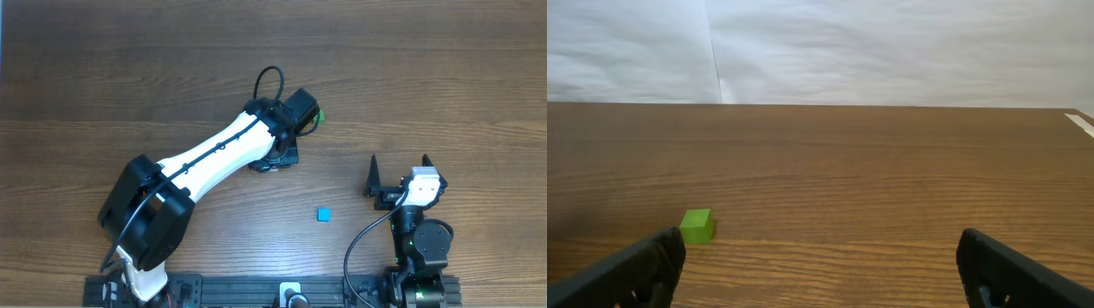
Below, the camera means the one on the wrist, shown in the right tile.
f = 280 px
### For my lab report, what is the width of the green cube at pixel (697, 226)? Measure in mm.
roughly 35 mm

